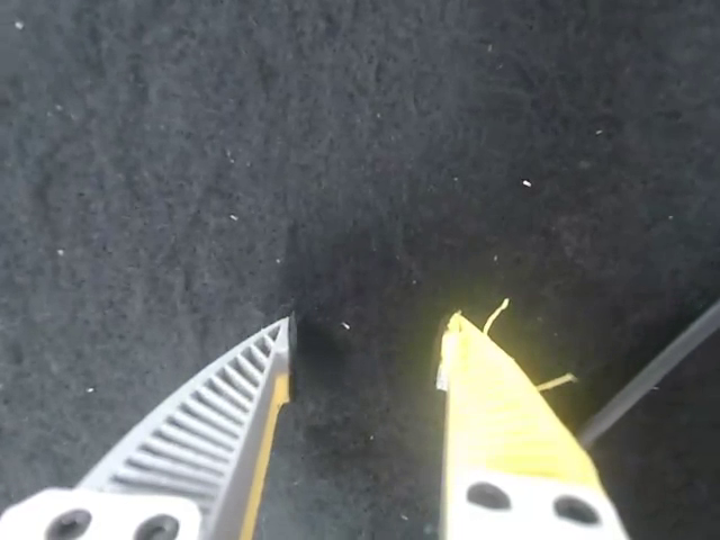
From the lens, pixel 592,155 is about 11.5 centimeters away.
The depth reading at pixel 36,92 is 11.6 centimeters.
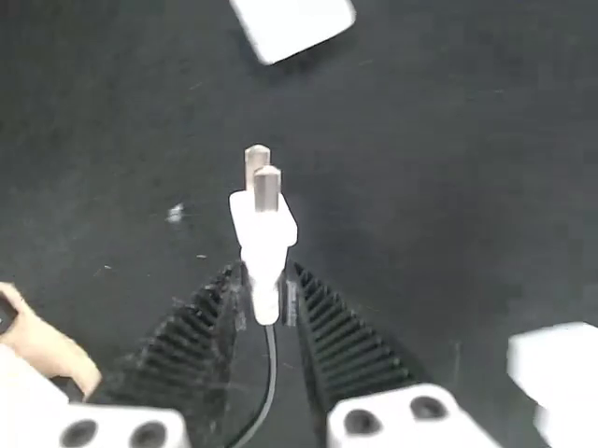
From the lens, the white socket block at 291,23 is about 16.4 centimeters away.
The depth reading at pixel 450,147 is 19.8 centimeters.
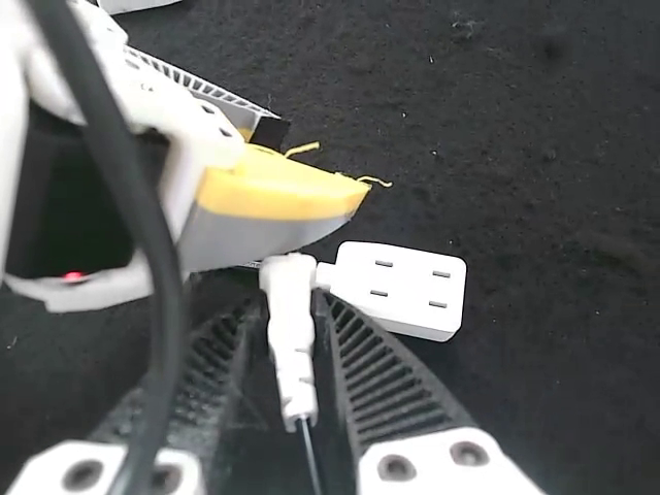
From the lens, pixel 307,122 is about 23.0 centimeters away.
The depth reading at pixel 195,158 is 8.4 centimeters.
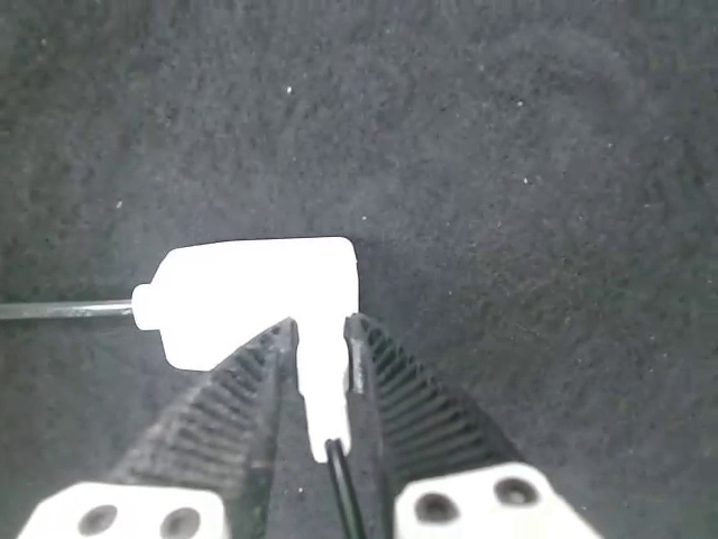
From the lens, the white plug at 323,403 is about 11.8 centimeters away.
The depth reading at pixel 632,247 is 13.8 centimeters.
